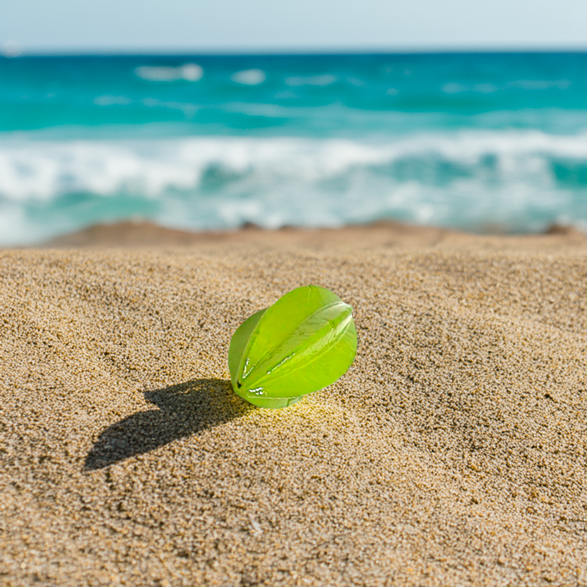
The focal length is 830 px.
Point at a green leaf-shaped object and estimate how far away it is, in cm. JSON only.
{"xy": [293, 347], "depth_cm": 28.8}
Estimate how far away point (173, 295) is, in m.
0.39
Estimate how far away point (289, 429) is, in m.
0.30
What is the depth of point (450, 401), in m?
0.33
